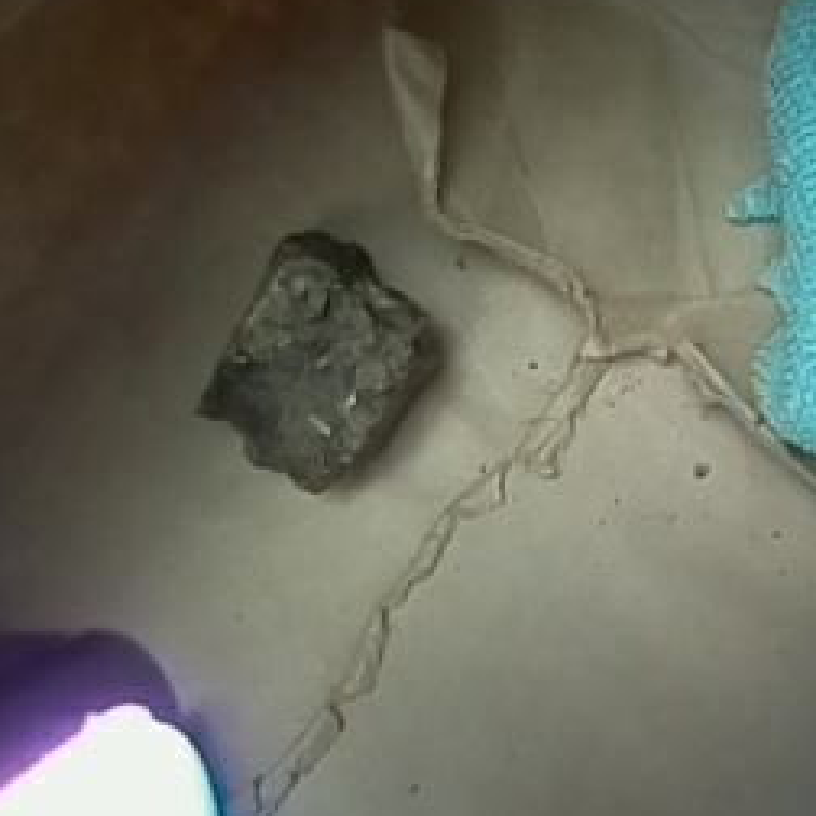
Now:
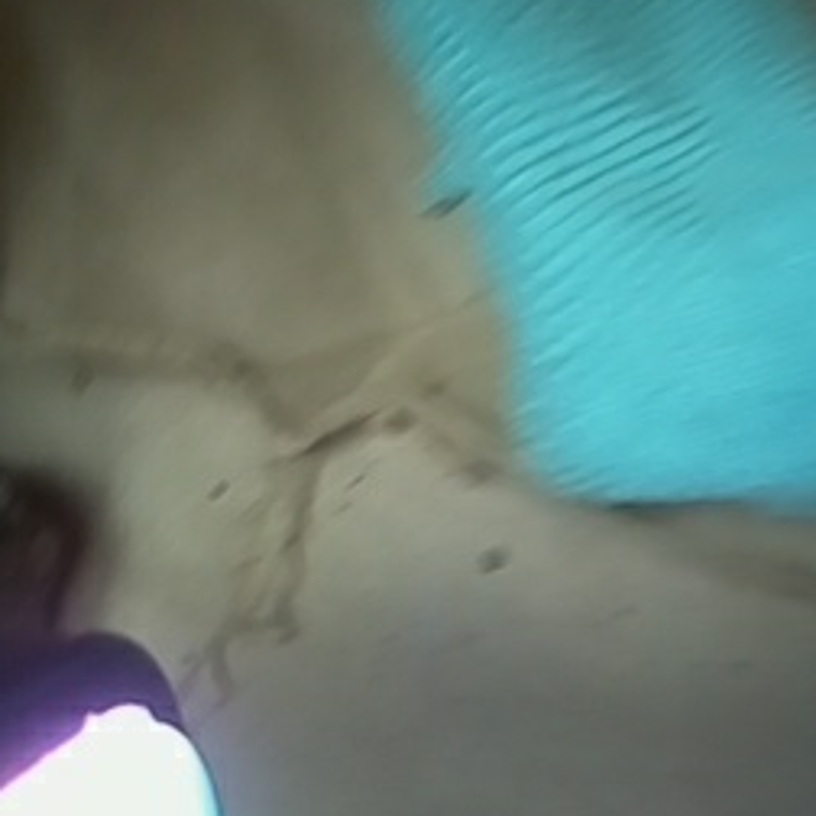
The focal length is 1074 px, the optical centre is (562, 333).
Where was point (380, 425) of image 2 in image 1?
[655, 357]
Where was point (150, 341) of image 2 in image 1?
[529, 250]
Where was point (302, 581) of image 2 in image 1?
[570, 443]
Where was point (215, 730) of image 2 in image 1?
[484, 522]
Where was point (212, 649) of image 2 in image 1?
[500, 468]
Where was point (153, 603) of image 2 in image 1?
[470, 425]
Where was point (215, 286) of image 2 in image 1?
[578, 226]
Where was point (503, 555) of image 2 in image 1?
[708, 469]
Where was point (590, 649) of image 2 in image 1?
[754, 549]
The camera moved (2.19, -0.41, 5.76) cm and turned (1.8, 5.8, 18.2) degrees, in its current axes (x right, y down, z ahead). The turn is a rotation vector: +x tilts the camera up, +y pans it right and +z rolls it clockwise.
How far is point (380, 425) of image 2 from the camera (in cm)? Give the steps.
Match in image 1: (655, 357)
Lens distortion: small
Without the rotation = (655, 357) rotated by (-1.8, -5.8, -18.2) degrees = (556, 377)
Shift in x = 556 − 380 = 176 px
Pixels from centre = 556 − 562 = -6 px
Depth = (focal length × move right − pixels from centre × move ahead) / shift = (1074 × 2.19 − (-6) × 5.76) / 176 = (2352.06 − (-34.56)) / 176 = 2386.62 / 176 = 13.6 cm
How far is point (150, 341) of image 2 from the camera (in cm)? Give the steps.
Match in image 1: (529, 250)
Lens distortion: small
Without the rotation = (529, 250) rotated by (-1.8, -5.8, -18.2) degrees = (402, 315)
Shift in x = 402 − 150 = 252 px
Pixels from centre = 402 − 562 = -160 px
Depth = (focal length × move right − pixels from centre × move ahead) / shift = (1074 × 2.19 − (-160) × 5.76) / 252 = (2352.06 − (-921.6)) / 252 = 3273.66 / 252 = 13.0 cm
